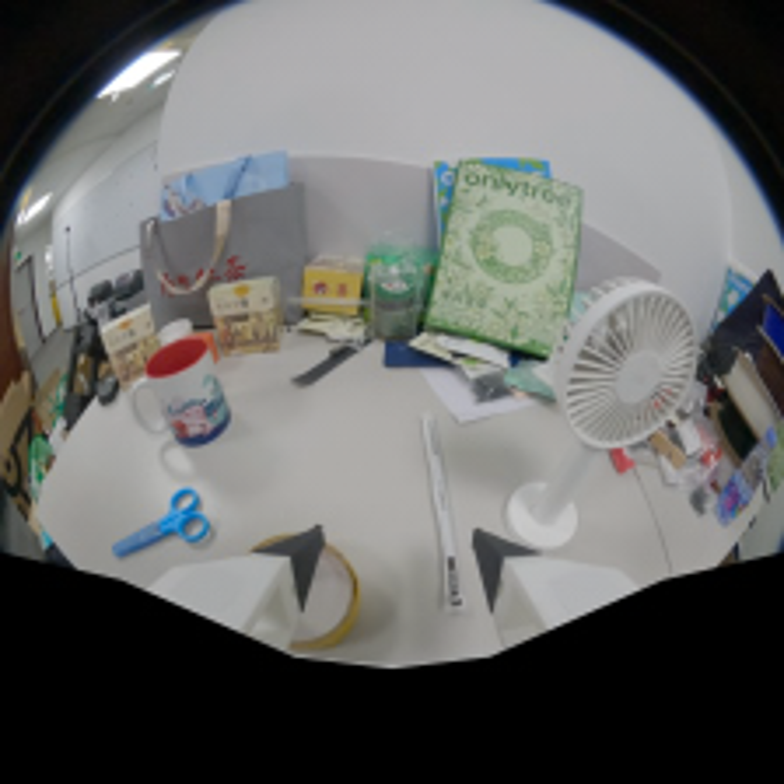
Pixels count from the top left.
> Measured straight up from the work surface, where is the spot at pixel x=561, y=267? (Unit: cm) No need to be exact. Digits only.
15
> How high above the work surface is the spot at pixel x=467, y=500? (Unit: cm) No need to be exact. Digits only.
0
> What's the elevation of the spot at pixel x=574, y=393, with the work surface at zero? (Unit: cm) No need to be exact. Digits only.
14
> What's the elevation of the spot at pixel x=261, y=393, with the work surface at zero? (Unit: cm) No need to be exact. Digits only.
0
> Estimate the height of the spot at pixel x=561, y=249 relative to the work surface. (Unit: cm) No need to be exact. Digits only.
18
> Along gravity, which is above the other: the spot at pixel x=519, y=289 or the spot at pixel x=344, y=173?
spot at pixel x=344, y=173
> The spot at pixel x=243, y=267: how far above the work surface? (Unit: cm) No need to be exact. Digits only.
12
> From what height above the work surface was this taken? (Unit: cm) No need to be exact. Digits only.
23
